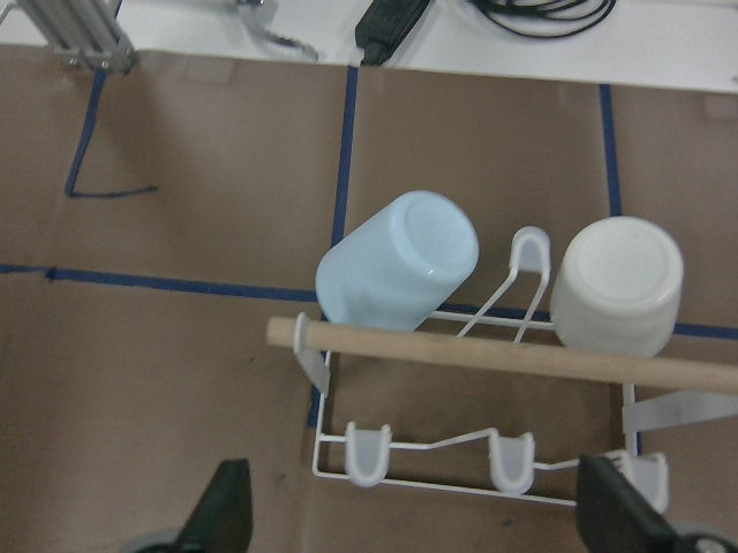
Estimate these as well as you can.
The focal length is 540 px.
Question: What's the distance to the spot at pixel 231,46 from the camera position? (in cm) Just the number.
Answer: 61.6

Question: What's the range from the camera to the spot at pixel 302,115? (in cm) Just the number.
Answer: 49.4

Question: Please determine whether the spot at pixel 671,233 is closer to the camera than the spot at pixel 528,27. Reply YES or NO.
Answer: YES

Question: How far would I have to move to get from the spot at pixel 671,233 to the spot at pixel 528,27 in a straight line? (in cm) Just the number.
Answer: 31.0

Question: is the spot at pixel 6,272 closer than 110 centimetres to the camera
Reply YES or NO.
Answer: YES

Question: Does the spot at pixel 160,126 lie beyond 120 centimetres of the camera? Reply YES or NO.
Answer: NO

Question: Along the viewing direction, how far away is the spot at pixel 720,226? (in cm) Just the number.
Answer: 45.3

